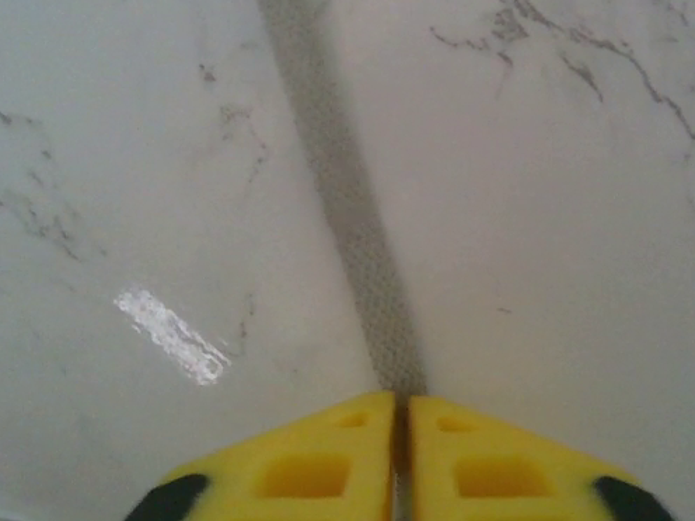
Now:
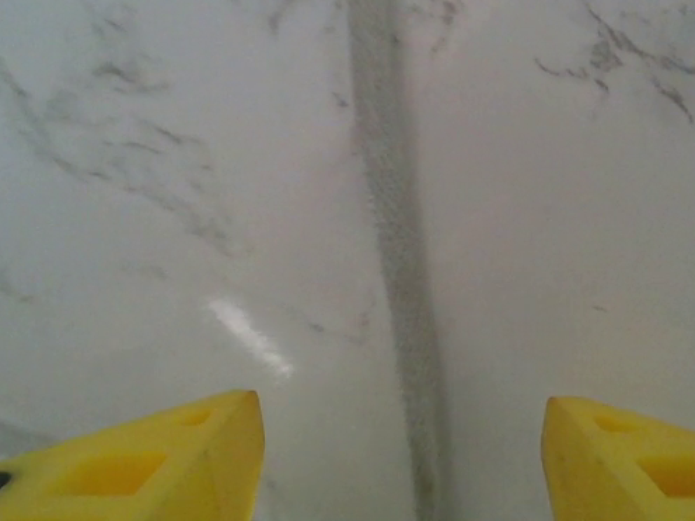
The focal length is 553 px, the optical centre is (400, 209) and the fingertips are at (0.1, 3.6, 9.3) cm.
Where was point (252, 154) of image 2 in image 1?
[103, 138]
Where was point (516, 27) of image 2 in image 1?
out of view
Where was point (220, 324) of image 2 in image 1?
[73, 341]
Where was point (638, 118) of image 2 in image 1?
[544, 97]
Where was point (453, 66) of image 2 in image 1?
[339, 34]
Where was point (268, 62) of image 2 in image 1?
[117, 25]
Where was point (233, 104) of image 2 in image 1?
[76, 76]
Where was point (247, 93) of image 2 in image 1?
[93, 63]
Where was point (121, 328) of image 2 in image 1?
out of view
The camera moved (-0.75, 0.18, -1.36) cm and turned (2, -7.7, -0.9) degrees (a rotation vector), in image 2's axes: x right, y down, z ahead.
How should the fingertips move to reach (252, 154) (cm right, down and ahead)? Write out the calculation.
In image 1: (103, 138)
Lens distortion: small
Without the rotation = (103, 138) rotated by (-2, 7.7, 0.9) degrees = (195, 157)
Disparity in x = 195 - 252 = -57 px
Pixels from centre = 195 - 400 = -205 px
Depth = (focal length · move right - pixels from centre · move ahead) / disparity = (553 · (-0.75) - (-205) · (-1.36)) / (-57) = (-414.75 - 278.8) / (-57) = -693.55 / (-57) = 12.2 cm
Right of the camera = (x - centre x) · depth / focal length = (252 - 400) · 12.2 / 553 = -3.3 cm
Down from the camera = (y - centre y) · depth / focal length = (154 - 209) · 12.2 / 553 = -1.2 cm
Offset = (right, down, depth) - fingertips = (-3.3, -1.2, 12.2) - (0.1, 3.6, 9.3) = (-3.4, -4.8, 2.9) cm
Would closing now pinch that exact spot? no
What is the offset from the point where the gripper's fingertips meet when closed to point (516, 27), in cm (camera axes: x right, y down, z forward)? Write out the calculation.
In image 1: out of view, so can't triangulate
Estimated depth ≈ 10.1 cm
Right of the camera = (x - centre x) · depth / focal length = (516 - 400) · 10.1 / 553 = 2.1 cm
Down from the camera = (y - centre y) · depth / focal length = (27 - 209) · 10.1 / 553 = -3.3 cm
Offset = (right, down, depth) - fingertips = (2.1, -3.3, 10.1) - (0.1, 3.6, 9.3) = (2.0, -6.9, 0.8) cm
Would closing now pinch that exact spot? no
